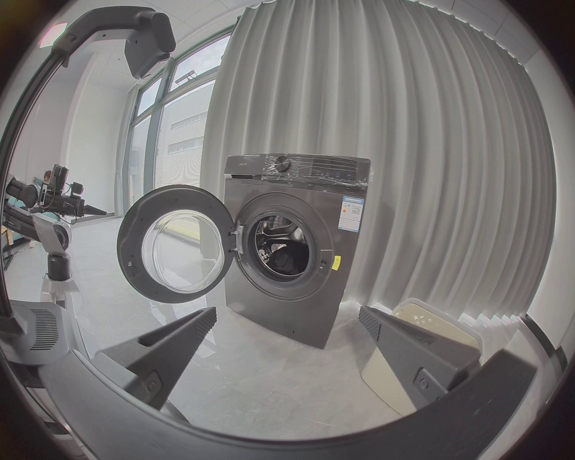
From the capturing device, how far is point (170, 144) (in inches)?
65.25

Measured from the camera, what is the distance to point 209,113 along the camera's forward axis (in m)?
1.035

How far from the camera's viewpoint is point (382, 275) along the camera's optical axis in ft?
2.916

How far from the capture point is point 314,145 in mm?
914

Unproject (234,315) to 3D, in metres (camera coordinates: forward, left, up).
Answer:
(0.797, 0.306, -0.492)

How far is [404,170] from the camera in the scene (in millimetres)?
703

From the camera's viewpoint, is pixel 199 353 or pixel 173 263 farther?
pixel 173 263

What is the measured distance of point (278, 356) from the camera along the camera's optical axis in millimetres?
582

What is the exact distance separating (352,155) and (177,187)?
92.2cm

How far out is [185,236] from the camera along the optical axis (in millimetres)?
1767

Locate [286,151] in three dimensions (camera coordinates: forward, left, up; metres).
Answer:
(0.974, 0.010, 0.519)

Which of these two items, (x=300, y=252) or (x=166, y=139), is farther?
(x=166, y=139)

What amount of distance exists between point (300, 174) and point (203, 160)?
3.505 feet

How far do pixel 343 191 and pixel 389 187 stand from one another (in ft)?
1.747

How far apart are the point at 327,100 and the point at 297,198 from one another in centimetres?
81.2

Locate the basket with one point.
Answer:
(380, 374)

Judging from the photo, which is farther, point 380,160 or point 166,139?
point 166,139

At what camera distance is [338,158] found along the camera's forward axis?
18.34 inches
